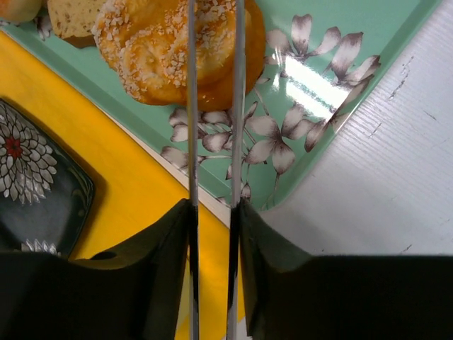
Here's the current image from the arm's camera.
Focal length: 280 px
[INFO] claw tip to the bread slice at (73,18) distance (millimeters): 249
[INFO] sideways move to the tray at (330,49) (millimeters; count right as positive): +89
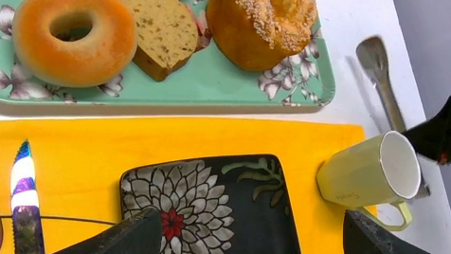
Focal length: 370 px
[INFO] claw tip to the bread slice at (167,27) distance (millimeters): 301
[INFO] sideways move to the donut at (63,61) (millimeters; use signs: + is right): -156
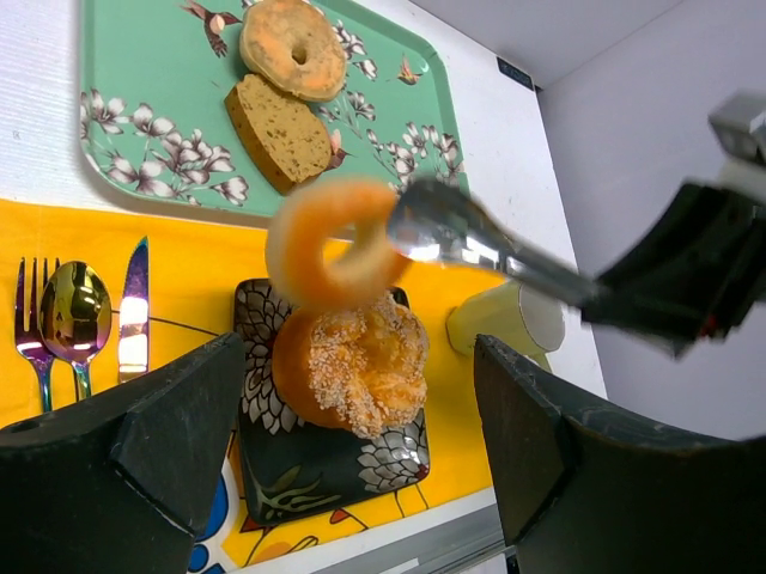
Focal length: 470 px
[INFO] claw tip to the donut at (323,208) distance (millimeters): 127
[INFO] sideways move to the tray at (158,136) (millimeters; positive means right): -176
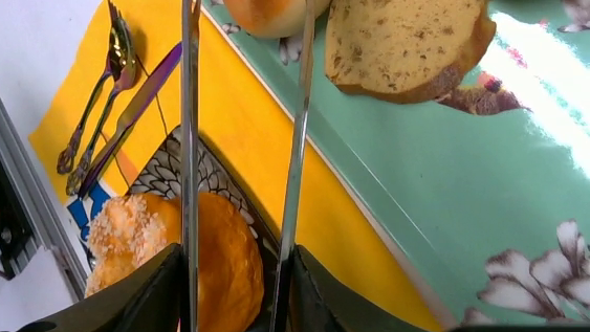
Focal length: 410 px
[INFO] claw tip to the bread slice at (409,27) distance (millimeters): 160
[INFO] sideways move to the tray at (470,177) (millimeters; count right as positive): +126
